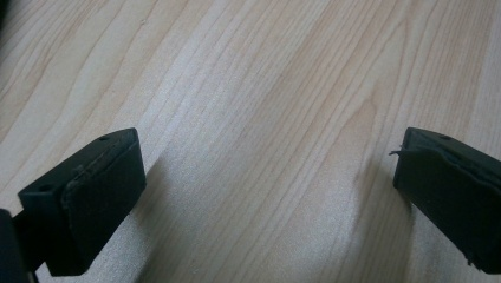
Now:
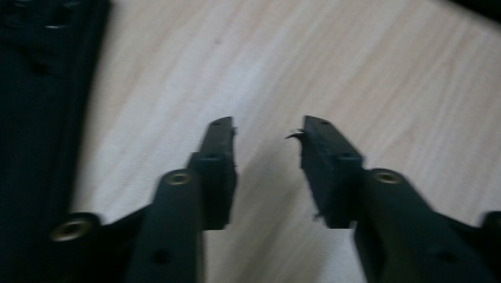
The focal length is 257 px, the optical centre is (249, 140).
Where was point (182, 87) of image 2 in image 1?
[101, 77]
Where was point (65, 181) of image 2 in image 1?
out of view
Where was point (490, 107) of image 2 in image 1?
[453, 64]
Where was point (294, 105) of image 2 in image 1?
[236, 83]
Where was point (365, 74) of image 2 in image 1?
[315, 42]
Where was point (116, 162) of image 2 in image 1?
[14, 174]
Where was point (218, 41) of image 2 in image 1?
[144, 22]
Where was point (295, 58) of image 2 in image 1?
[235, 32]
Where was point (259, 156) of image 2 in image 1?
[197, 146]
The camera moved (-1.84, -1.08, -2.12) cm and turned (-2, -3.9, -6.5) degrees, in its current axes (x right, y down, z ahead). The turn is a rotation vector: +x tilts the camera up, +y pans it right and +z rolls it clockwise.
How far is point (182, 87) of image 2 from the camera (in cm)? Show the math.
Match in image 1: (101, 77)
Lens distortion: small
With the camera's turn undone = (101, 77) rotated by (2, 3.9, 6.5) degrees = (130, 55)
Parallax in x = 130 - 182 = -52 px
Pixels from centre = 130 - 249 = -119 px
Depth = (focal length * move right - pixels from centre * move ahead) / parallax = (257 * (-1.84) - (-119) * (-2.12)) / (-52) = (-472.88 - 252.28) / (-52) = -725.16 / (-52) = 13.9 cm
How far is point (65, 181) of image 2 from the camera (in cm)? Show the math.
Match in image 1: out of view, so can't triangulate
Depth by eye ~ 11.8 cm
